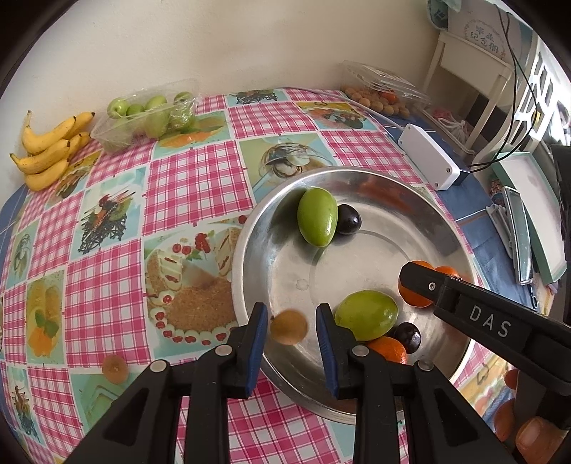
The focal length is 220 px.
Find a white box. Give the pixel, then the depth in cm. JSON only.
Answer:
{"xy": [428, 161], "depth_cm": 25.9}

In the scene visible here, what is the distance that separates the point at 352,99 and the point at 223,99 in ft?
0.864

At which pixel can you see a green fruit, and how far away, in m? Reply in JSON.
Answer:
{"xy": [318, 221], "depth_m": 0.176}

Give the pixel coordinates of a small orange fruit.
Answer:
[114,369]

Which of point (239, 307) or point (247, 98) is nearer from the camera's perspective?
point (239, 307)

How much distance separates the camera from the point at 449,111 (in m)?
0.374

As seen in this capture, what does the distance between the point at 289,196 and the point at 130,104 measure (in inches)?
14.59

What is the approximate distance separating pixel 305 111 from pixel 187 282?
0.329 metres

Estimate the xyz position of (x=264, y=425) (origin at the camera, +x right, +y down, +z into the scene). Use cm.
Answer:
(-1.8, 12.9, 12.5)

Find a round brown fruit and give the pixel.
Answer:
[288, 327]

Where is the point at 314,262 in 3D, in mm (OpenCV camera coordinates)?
(22, 10, 191)

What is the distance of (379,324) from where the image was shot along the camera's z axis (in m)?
0.141

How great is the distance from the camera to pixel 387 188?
21.4 cm

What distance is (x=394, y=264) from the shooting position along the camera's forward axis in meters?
0.199

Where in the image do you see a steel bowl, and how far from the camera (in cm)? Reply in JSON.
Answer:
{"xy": [246, 257], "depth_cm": 15.6}

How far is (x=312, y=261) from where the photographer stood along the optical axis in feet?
0.630

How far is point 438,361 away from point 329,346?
0.145 m

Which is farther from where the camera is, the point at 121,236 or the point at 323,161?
the point at 323,161

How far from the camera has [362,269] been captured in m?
0.193

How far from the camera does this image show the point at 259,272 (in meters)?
0.168

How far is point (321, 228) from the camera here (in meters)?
0.176

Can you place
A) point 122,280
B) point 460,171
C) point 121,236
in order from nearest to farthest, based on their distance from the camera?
point 122,280
point 121,236
point 460,171
